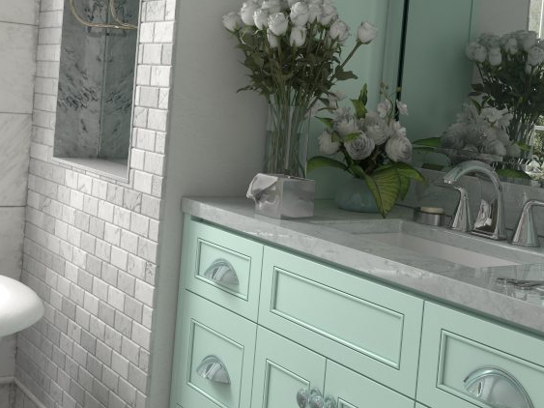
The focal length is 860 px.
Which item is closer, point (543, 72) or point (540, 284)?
point (540, 284)

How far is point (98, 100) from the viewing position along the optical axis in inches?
134

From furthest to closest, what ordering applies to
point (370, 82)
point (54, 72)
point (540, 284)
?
point (54, 72) → point (370, 82) → point (540, 284)

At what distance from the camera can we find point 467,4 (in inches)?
103

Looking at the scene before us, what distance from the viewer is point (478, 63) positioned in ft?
8.46

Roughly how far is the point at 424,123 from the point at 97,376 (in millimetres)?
1394

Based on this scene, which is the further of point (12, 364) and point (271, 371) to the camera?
point (12, 364)

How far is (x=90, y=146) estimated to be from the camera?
3.42 m

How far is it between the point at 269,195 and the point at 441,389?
80 centimetres

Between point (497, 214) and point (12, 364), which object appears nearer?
point (497, 214)

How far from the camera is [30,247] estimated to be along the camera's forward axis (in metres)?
3.55

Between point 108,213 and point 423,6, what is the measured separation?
1257 millimetres

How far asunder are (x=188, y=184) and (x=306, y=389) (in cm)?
83

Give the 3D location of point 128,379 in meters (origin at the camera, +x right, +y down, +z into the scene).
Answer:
(-0.46, 0.55, 2.77)

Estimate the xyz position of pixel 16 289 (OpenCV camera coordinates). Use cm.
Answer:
(-85, 28, 289)

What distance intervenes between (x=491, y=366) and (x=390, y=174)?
3.11 feet

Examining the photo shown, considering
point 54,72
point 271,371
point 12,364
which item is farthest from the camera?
point 12,364

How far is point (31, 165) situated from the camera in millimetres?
3555

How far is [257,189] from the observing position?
93.2 inches

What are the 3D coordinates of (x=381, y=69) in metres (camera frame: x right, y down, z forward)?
(0.38, -0.46, 2.92)

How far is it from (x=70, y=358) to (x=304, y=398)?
4.60ft

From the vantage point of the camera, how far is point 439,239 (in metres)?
2.40

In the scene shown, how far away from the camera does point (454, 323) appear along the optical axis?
171 centimetres
